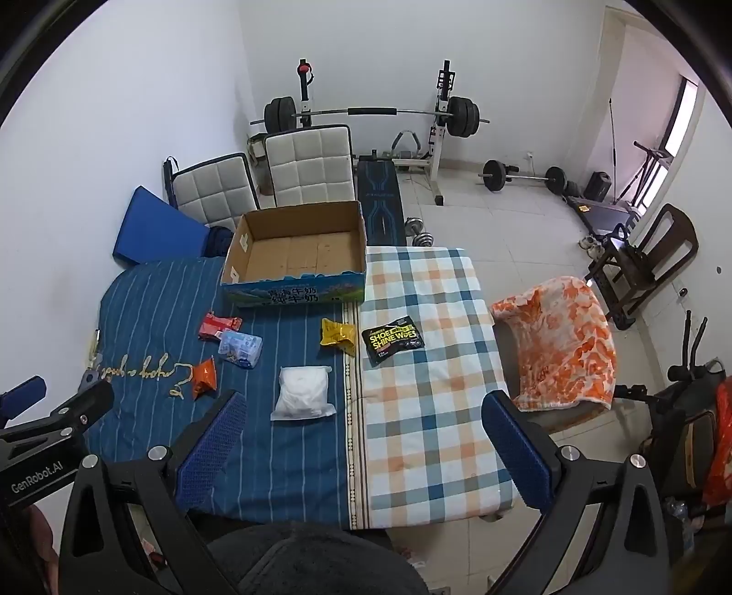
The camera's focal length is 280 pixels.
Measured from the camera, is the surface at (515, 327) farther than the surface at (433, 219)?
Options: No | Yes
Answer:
No
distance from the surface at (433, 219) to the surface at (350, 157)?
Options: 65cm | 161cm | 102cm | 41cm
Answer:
102cm
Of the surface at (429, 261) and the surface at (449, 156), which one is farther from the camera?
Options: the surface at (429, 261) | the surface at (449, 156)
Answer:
the surface at (449, 156)
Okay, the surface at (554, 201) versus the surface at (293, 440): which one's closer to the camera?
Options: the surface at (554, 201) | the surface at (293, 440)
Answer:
the surface at (293, 440)
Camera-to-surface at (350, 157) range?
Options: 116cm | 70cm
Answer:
116cm
